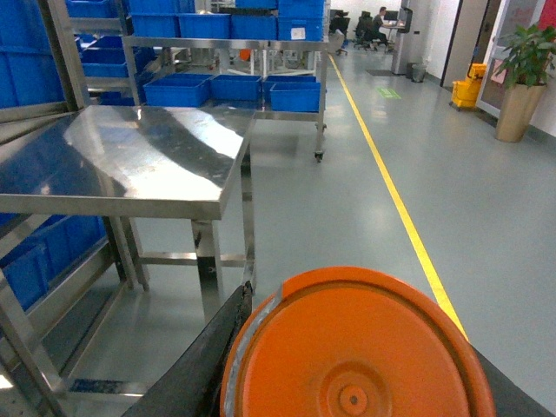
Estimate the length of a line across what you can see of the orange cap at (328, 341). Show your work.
Actual size ~ 4.4 cm
Opposite edges: (234, 341), (467, 341)
Size in the image = 467 - 234 = 233 px
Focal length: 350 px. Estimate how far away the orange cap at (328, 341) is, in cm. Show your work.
Depth = focal length * actual size / size in the image = 350 * 4.4 / 233 = 6.6 cm
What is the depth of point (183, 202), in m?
0.600
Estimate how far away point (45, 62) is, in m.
1.028
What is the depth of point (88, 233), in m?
1.327
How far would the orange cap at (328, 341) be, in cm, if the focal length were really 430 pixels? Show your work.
Depth = focal length * actual size / size in the image = 430 * 4.4 / 233 = 8.1 cm
